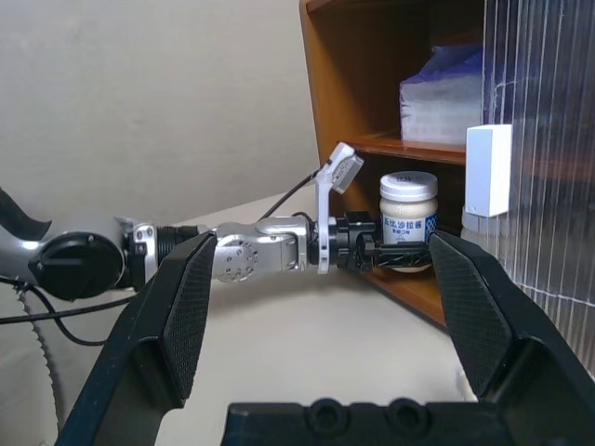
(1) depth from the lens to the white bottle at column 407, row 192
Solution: 13.7 in
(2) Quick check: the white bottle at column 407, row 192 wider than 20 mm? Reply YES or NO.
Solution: YES
